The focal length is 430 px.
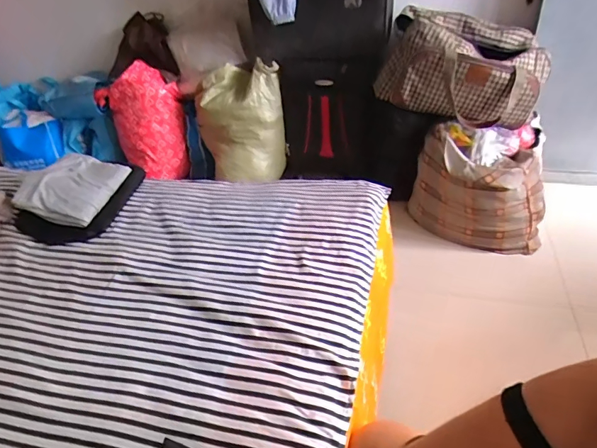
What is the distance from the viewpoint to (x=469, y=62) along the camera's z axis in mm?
1315

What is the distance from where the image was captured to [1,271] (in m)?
0.883

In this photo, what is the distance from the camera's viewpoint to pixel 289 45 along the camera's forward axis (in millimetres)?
1458

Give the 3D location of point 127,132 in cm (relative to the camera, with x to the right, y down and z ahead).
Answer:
(-69.5, -37.1, 175.1)

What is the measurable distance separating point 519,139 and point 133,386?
56.22 inches

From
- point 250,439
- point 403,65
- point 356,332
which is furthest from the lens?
point 403,65

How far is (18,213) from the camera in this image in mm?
1006

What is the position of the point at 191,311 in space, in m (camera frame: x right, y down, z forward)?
(-0.190, 0.155, 0.760)

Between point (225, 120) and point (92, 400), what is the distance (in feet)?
3.965

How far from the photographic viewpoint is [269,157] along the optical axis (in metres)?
1.712

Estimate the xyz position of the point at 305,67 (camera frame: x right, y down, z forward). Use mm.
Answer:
(24, -552, 1518)

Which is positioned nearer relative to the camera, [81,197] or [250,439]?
[250,439]

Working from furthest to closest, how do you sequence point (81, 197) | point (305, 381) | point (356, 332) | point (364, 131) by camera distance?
point (364, 131) → point (81, 197) → point (356, 332) → point (305, 381)

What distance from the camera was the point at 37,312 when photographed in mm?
803

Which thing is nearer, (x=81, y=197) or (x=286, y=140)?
(x=81, y=197)

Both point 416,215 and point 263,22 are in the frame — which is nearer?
point 263,22

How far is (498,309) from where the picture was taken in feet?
4.241

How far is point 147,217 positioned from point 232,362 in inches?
17.94

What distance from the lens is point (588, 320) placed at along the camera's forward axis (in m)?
1.422

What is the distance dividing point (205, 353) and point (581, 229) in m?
1.525

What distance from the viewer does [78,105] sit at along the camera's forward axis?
1803 mm

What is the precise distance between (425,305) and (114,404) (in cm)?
97.7

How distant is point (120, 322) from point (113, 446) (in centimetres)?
22.4
